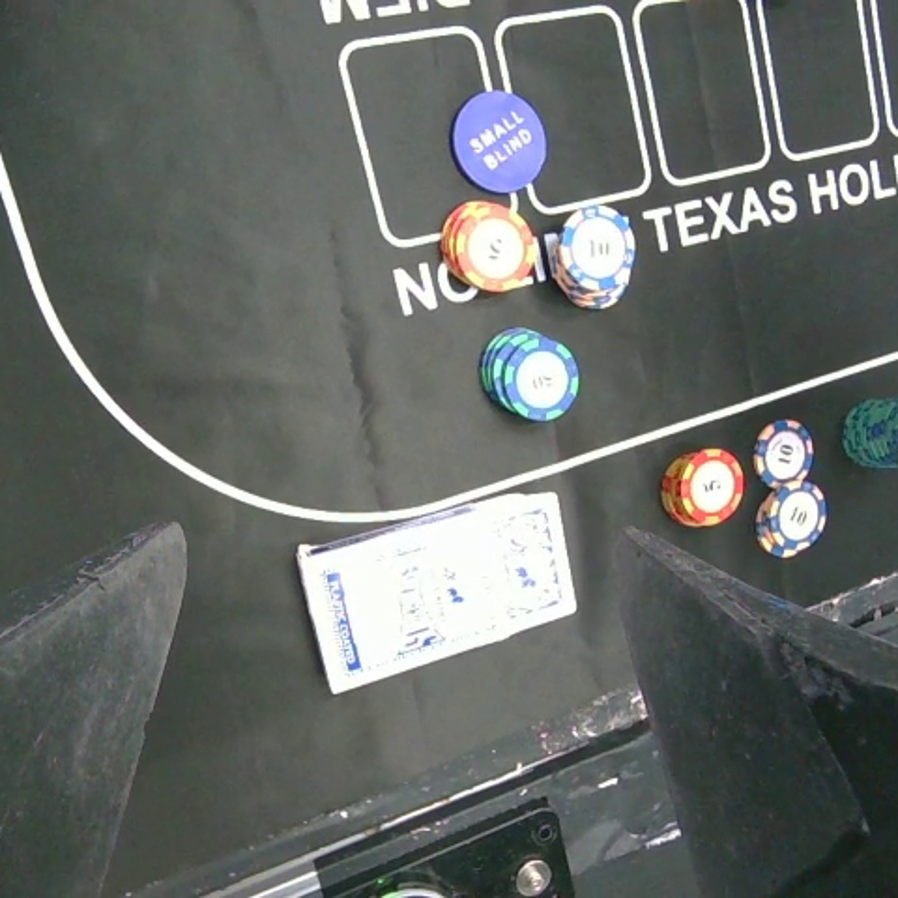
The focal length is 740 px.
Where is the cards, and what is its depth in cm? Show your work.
Location: (438, 597)
Edge pixels: (310, 622), (567, 558)
Apparent size = √((567 − 310)² + (622 − 558)²) = 265 px
Actual size ≈ 12.9 cm
Depth = focal length × actual size / apparent size = 740 × 12.9 / 265 = 36.0 cm
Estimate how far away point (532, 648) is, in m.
0.386
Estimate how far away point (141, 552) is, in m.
0.128
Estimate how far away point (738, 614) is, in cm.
9.8
